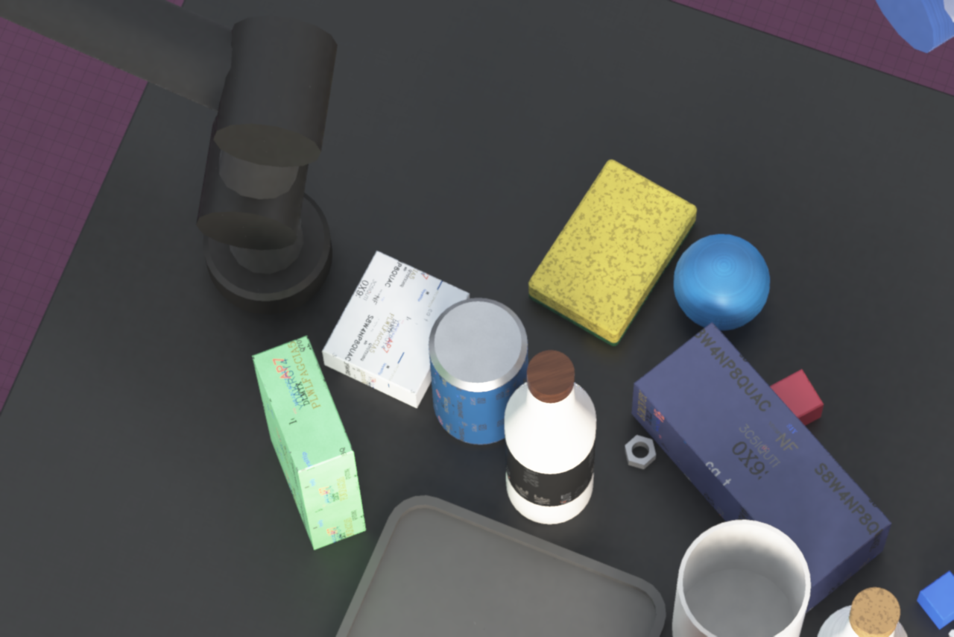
> What's the depth to the ball at pixel (721, 282)? Measure in feet. Use a full sentence.
The depth of the ball at pixel (721, 282) is 8.1 feet.
> how far away is the bottle at pixel (550, 441) from the camera in this shot
Measure in feet. Use a full sentence.
Relative to the camera, the bottle at pixel (550, 441) sits at a depth of 7.7 feet.
> Give me the depth of the sponge at pixel (612, 252). Measure in feet. Use a full sentence.
The estimated depth of the sponge at pixel (612, 252) from the camera is 8.3 feet.
> what is distance between point (929, 571) and the ball at pixel (721, 282)
Measure in feet. Use a full sentence.
Between point (929, 571) and the ball at pixel (721, 282), the distance is 0.8 feet.
> Say the depth of point (929, 571). Measure in feet. Use a full sentence.
In this image, the depth of point (929, 571) is roughly 8.1 feet.
> what is distance of the box at pixel (310, 441) to the camera
Measure in feet. Use a full sentence.
The z-distance from the camera to the box at pixel (310, 441) is 7.6 feet.
> Let me know whether point (531, 630) is farther from the camera than 6 feet.
yes
> Would you say point (709, 396) lies more than 3 feet from where the camera is?
yes
